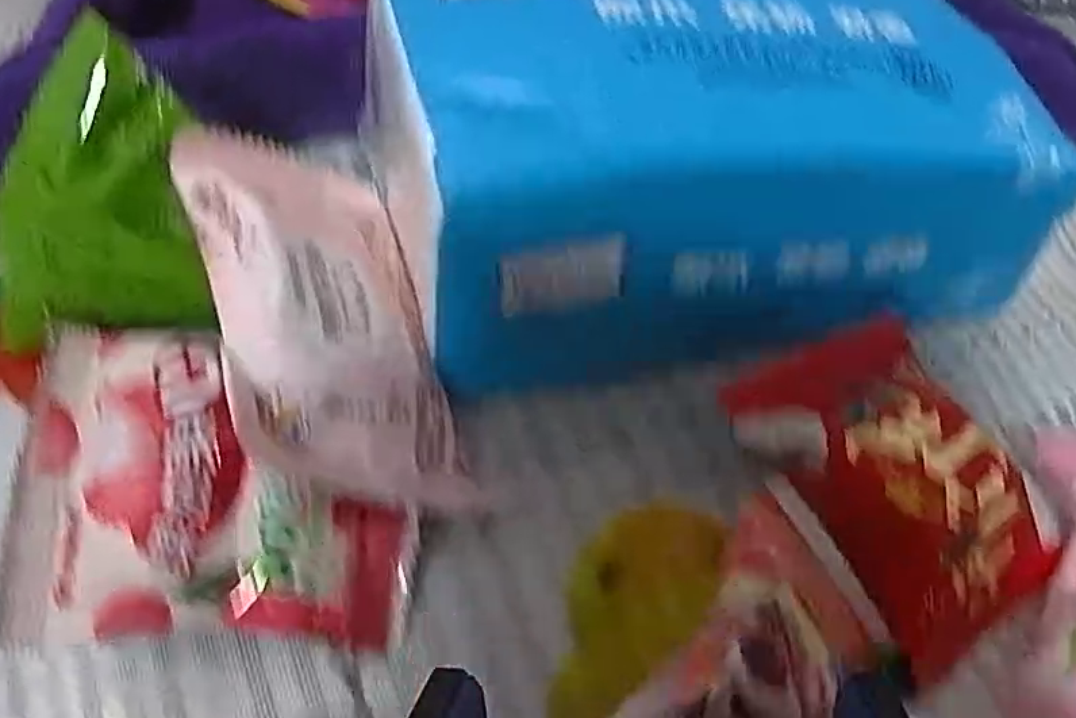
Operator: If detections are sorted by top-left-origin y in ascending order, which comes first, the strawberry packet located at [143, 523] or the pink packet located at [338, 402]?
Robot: the pink packet
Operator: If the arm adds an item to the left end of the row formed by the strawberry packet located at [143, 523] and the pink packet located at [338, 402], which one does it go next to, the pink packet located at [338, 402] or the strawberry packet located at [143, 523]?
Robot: the strawberry packet
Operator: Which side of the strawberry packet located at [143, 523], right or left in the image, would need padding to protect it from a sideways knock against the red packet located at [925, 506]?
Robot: right
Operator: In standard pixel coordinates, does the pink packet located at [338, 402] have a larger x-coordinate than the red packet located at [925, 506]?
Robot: no
